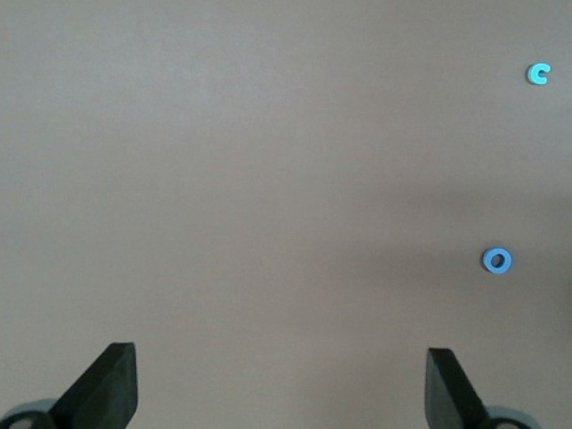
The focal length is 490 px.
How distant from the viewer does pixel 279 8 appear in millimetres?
582

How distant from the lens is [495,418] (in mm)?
111

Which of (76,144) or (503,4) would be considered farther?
(76,144)

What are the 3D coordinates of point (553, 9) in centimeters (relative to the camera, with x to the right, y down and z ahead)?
(31.9, -24.5, 55.4)

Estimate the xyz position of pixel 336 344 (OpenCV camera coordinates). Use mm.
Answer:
(67, 171, 656)

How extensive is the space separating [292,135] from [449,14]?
0.780ft

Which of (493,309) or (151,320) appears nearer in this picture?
(493,309)

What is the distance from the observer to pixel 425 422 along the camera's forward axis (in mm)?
666

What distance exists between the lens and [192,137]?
2.037 ft

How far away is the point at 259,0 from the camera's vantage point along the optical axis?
58.2 centimetres

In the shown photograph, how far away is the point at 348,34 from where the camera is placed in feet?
1.905

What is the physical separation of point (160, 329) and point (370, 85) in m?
0.418

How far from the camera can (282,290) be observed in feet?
2.126

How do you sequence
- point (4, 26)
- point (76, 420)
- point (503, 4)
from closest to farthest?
point (76, 420), point (503, 4), point (4, 26)

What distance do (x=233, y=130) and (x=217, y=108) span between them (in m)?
0.033

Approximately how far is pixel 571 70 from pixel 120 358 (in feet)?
2.014

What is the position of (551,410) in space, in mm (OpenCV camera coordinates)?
(353, 261, 648)

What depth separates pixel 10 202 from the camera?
25.87 inches

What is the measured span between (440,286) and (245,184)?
0.281 meters

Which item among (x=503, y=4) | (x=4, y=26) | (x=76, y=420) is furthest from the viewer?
(x=4, y=26)

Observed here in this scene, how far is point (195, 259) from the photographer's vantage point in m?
0.651

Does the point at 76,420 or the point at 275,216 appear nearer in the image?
the point at 76,420

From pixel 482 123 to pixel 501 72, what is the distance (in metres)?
0.065
